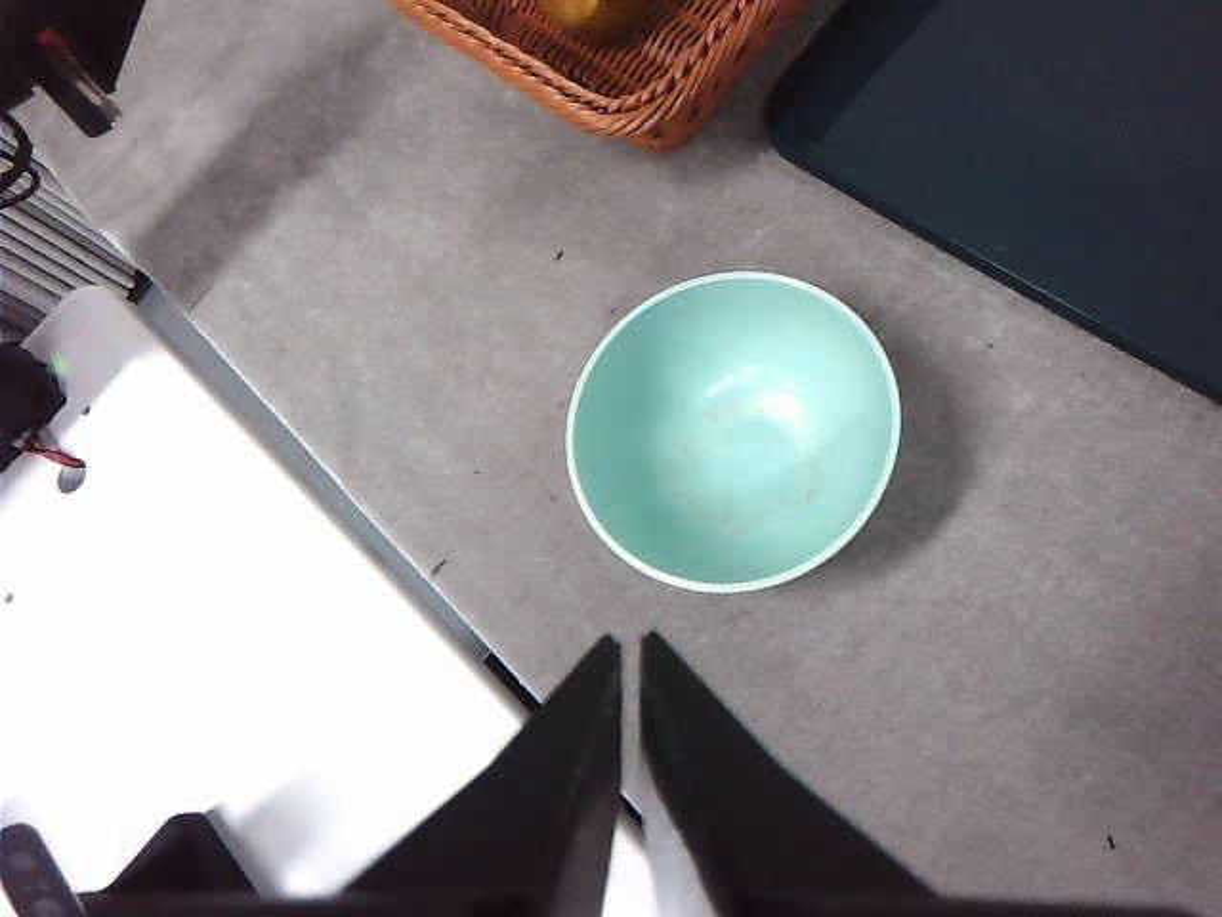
> Camera distance of the mint-green bowl?
(A) 67.3 cm (B) 125.6 cm (C) 36.1 cm
(C)
> Give me the width of the mint-green bowl, please.
(A) 23.8 cm (B) 12.3 cm
(B)
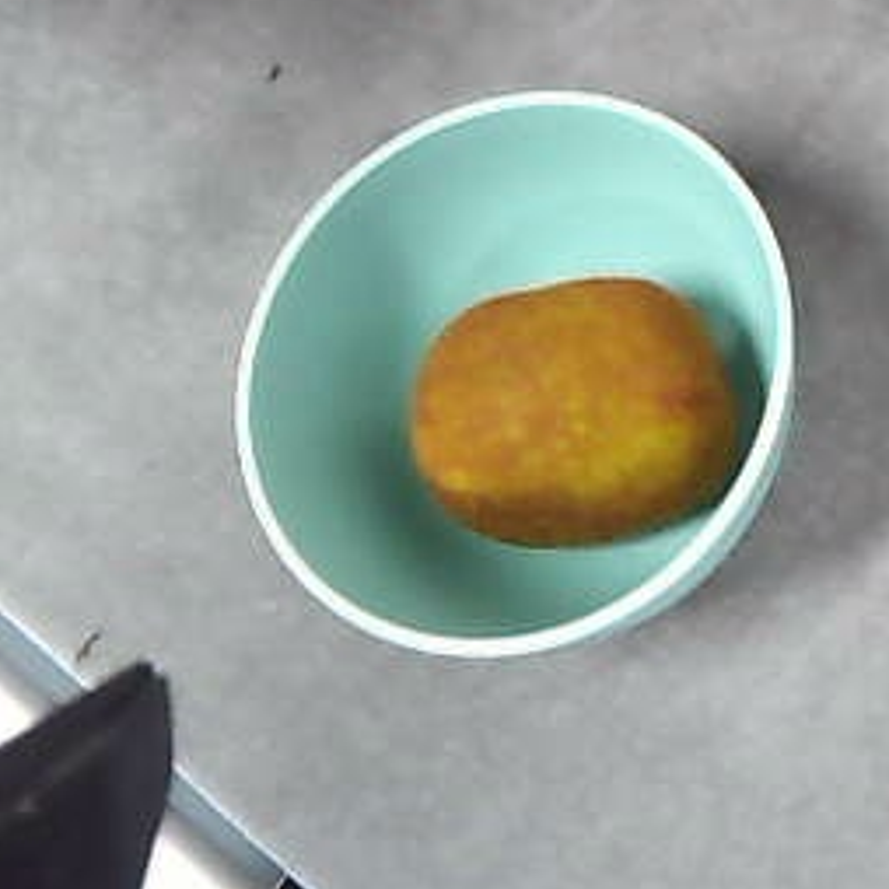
> Camera distance of the bowl?
(A) 73.8 cm (B) 36.7 cm
(B)
> Give me the width of the brownish-orange fruit, please.
(A) 10.6 cm (B) 6.7 cm
(B)
